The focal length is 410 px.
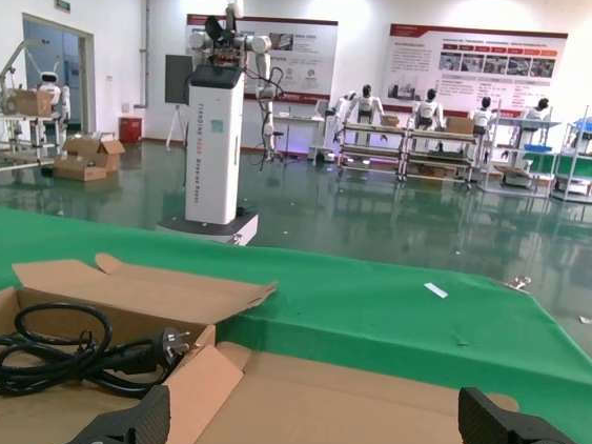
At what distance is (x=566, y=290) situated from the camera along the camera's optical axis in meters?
2.821

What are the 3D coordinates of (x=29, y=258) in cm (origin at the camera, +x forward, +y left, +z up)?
(67.9, 45.2, -6.2)

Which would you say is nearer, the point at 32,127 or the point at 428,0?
the point at 32,127

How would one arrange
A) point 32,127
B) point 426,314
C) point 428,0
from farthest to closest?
point 428,0
point 32,127
point 426,314

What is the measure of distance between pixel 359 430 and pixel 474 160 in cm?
611.3

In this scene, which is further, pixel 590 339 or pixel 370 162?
pixel 370 162

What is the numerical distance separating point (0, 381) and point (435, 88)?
6713 millimetres

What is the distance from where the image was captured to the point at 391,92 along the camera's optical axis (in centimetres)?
635.1

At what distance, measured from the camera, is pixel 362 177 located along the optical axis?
19.384 ft

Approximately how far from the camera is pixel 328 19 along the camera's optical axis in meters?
6.212

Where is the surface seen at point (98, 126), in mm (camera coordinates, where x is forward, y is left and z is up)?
(6263, 3062, 1474)

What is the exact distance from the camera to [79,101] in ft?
19.834

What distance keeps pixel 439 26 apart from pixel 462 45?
1.429ft

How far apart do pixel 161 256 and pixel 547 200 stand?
5.894 meters

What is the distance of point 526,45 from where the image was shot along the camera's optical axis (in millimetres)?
5936

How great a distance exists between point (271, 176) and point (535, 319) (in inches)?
197.34

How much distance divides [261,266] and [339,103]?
5.839 m

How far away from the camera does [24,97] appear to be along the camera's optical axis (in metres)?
4.500

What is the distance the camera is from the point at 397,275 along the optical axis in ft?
2.411

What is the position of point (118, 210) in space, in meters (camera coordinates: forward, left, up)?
(3.691, 1.618, 0.100)

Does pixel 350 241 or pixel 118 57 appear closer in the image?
pixel 350 241

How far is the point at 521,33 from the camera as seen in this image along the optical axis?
5904mm

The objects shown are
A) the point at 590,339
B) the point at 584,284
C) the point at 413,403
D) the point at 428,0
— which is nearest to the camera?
the point at 413,403
